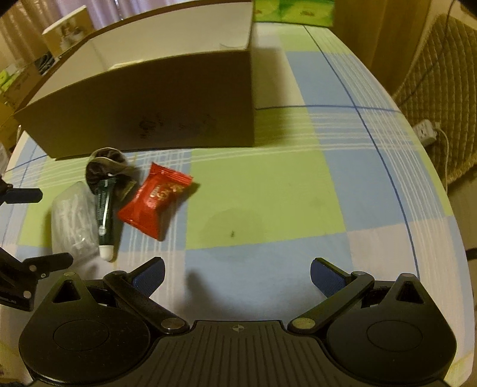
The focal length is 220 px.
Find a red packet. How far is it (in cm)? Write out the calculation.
Position in the image: (164, 184)
Edges: (136, 228), (171, 169)
Size in the image = √((171 − 136)² + (228 − 169)²) = 69 px
Physical size ≈ 6.7 cm
Distance from the camera = focal length × physical size / size in the image = 220 × 6.7 / 69 = 21.4 cm
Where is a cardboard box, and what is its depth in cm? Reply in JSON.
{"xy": [163, 77], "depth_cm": 16.4}
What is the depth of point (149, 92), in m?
0.180
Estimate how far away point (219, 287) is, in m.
0.183
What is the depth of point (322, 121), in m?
0.257
